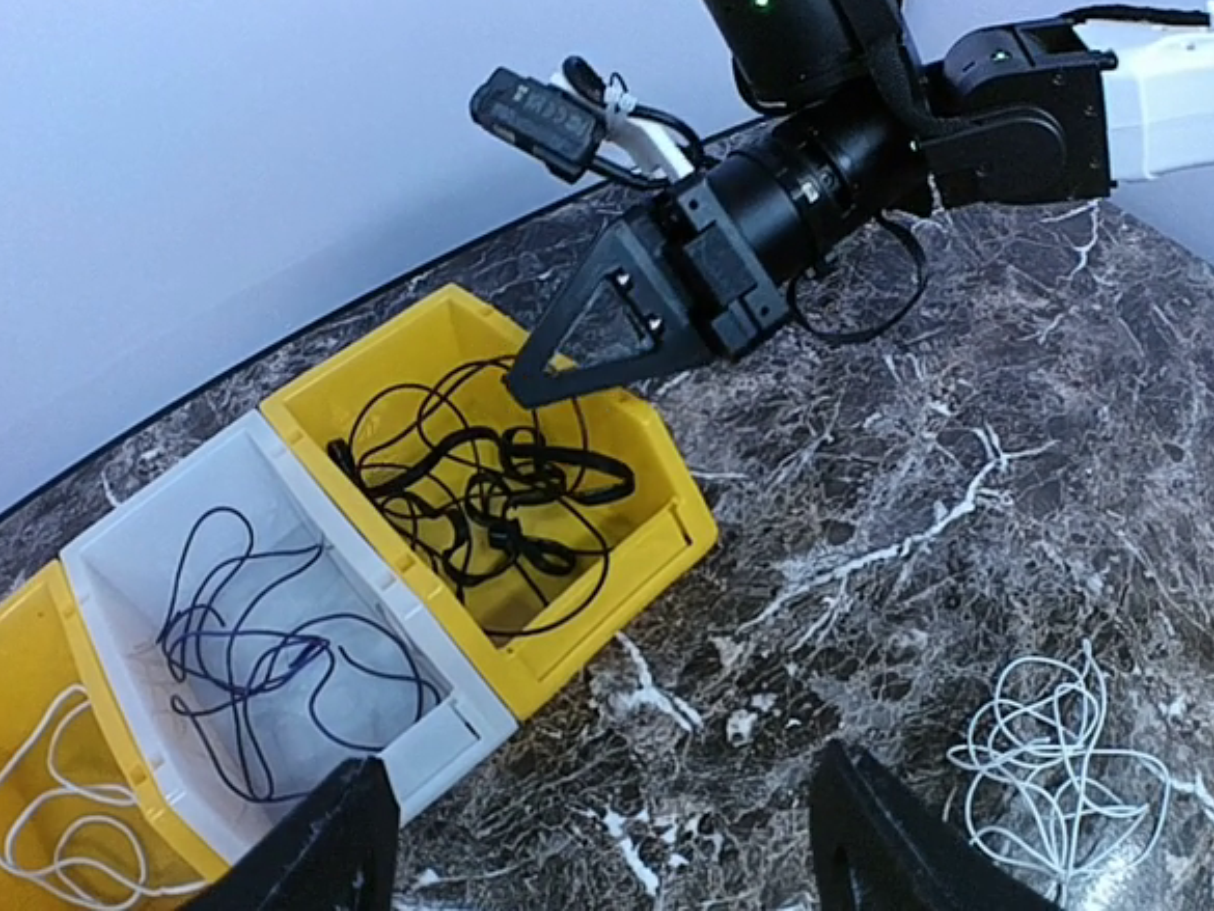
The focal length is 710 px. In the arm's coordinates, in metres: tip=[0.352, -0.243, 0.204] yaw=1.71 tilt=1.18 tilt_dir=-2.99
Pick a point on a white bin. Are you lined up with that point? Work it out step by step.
White bin: pixel (119, 563)
Where the gripper would land if it went straight down: (629, 901)
Gap right in the picture: about -0.230 m
Gap up in the picture: about 0.119 m
Picture right, in the arm's axes = (cos(yaw), sin(yaw)) = (cos(1.71), sin(1.71)) = (-0.139, 0.990)
Picture up, in the arm's axes = (-sin(yaw), cos(yaw)) = (-0.990, -0.139)
Move = gap right * picture right + gap up * picture up = -0.230 * (-0.139, 0.990) + 0.119 * (-0.990, -0.139) = (-0.086, -0.244) m
Goal = tip + move = (0.352, -0.243) + (-0.086, -0.244) = (0.266, -0.487) m
Length of the move = sqrt((-0.086)^2 + (-0.244)^2) = 0.259 m
Lined up (within 0.02 m)? 0.259 >= 0.02, so no
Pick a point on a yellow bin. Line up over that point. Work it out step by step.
Yellow bin: pixel (658, 532)
Where the gripper would land if it went straight down: (629, 901)
Gap right in the picture: about 0.018 m
Gap up in the picture: about 0.145 m
Picture right, in the arm's axes = (cos(yaw), sin(yaw)) = (cos(1.71), sin(1.71)) = (-0.139, 0.990)
Picture up, in the arm's axes = (-sin(yaw), cos(yaw)) = (-0.990, -0.139)
Move = gap right * picture right + gap up * picture up = 0.018 * (-0.139, 0.990) + 0.145 * (-0.990, -0.139) = (-0.146, -0.002) m
Goal = tip + move = (0.352, -0.243) + (-0.146, -0.002) = (0.206, -0.245) m
Length of the move = sqrt((-0.146)^2 + (-0.002)^2) = 0.146 m
Lined up before the move (within 0.02 m)? 0.146 >= 0.02, so no
